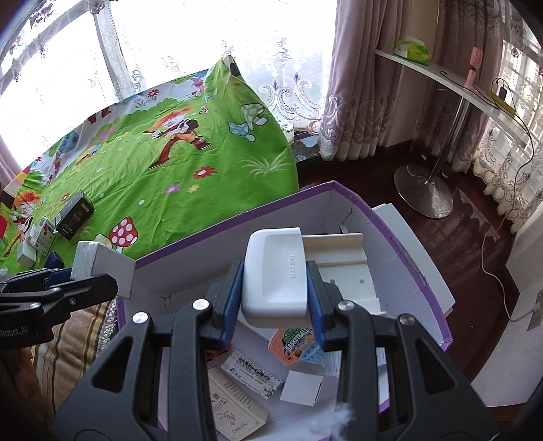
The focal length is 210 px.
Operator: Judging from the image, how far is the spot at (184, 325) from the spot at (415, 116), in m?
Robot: 1.519
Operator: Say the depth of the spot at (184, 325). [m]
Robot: 0.064
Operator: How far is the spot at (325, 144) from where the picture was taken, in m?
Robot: 1.021
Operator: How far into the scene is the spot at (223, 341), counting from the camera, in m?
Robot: 0.065
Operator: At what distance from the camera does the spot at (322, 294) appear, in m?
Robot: 0.087
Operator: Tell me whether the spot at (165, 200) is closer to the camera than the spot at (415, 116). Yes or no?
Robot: Yes.
